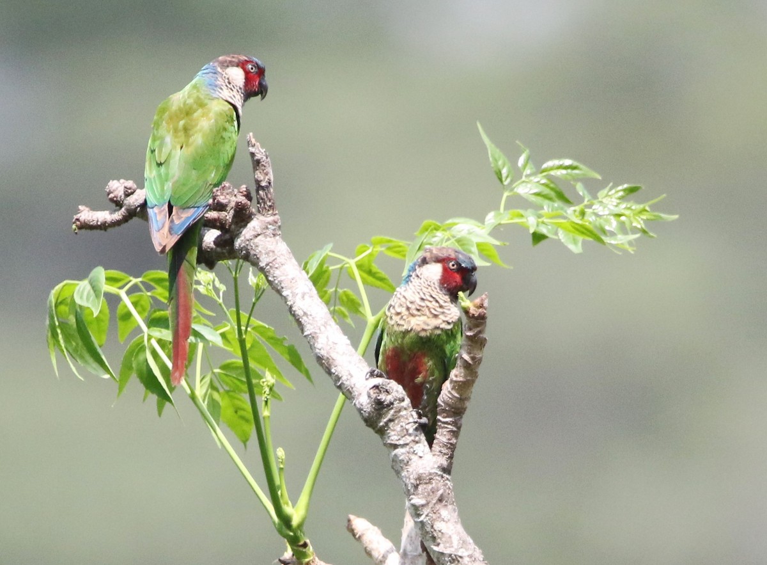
**Question:** Estimate the perched parrot at (x=192, y=173)'s real width, not how big it looks in the image.
A: 58 millimeters
B: 39 millimeters
C: 86 millimeters
**Answer:** A: 58 millimeters

**Question:** The perched parrot at (x=192, y=173) or the green stem at (x=257, y=426): which one is farther away from the camera?
A: the green stem
B: the perched parrot
**Answer:** B: the perched parrot

**Question:** How far is the bare tree branch at (x=459, y=384) away from the perched parrot at (x=192, y=173)?
A: 305 millimeters
B: 1454 millimeters
C: 666 millimeters
D: 140 millimeters
**Answer:** A: 305 millimeters

**Question:** Give an estimate of the overall length of the green stem at (x=257, y=426).
A: 157 millimeters
B: 104 millimeters
**Answer:** A: 157 millimeters

**Question:** How far is the bare tree branch at (x=459, y=384) from me, looking through this camera?
A: 212 millimeters
B: 376 millimeters
C: 668 millimeters
**Answer:** C: 668 millimeters

